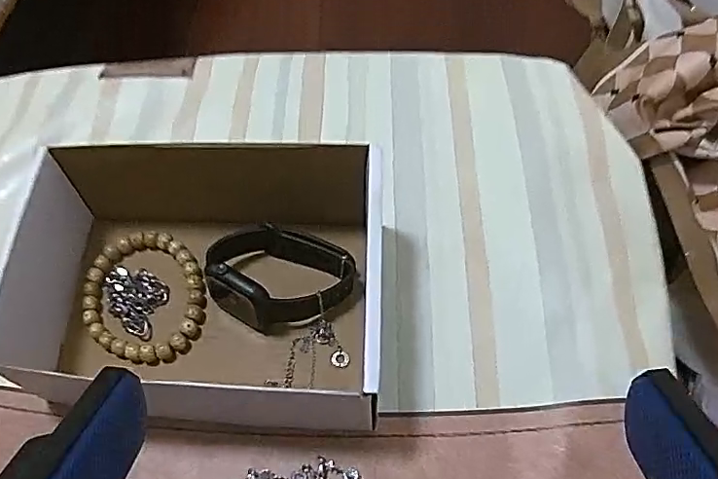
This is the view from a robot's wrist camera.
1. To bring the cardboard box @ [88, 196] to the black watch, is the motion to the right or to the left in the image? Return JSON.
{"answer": "right"}
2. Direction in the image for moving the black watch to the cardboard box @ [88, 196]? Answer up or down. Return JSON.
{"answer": "up"}
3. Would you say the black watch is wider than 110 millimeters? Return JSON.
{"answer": false}
